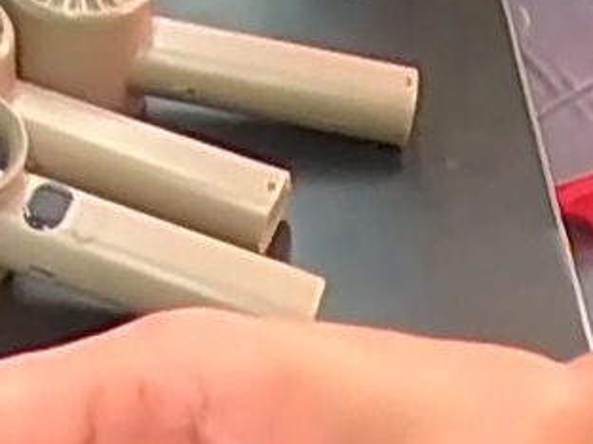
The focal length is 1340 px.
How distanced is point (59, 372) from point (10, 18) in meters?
0.311

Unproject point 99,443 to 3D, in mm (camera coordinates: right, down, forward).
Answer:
(-27, 30, 180)

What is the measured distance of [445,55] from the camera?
24.16 inches

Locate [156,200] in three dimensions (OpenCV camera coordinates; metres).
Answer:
(-0.048, -0.007, 0.455)

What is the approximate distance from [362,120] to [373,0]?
0.086 m

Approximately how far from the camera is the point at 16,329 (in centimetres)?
44.6

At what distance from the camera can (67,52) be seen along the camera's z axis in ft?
1.557

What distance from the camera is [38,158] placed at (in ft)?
1.507

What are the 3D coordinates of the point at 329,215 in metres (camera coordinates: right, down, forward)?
(0.013, -0.003, 0.516)

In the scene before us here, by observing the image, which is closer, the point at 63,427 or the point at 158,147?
the point at 63,427

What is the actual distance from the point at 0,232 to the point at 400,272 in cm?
17.9

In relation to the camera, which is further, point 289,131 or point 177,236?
point 289,131

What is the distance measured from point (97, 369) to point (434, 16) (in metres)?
0.435

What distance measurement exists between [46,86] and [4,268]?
81mm

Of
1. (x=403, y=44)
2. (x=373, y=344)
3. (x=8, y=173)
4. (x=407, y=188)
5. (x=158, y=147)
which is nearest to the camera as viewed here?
(x=373, y=344)

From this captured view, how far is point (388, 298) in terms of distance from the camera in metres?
0.540

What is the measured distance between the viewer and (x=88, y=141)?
1.513ft

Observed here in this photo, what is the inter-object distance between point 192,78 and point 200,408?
0.328 metres

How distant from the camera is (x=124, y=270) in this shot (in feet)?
1.376

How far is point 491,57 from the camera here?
0.622 m

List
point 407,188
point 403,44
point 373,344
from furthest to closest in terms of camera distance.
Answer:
point 403,44 → point 407,188 → point 373,344

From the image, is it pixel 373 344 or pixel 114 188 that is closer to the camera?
pixel 373 344

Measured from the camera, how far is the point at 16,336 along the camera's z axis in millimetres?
448
